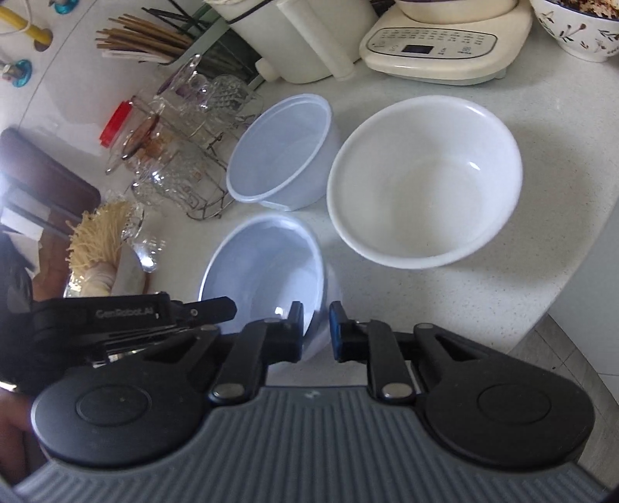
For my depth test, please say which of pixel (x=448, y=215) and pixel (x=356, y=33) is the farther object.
pixel (x=356, y=33)
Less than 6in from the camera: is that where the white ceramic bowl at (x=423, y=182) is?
no
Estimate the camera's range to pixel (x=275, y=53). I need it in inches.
11.7in
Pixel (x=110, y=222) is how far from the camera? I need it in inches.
12.9in
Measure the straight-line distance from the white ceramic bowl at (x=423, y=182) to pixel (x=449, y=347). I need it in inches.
5.9in
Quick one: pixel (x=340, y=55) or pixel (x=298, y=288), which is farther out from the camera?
pixel (x=340, y=55)
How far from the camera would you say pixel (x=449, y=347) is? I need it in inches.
2.9in
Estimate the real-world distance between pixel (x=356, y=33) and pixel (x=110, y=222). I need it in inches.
16.1in
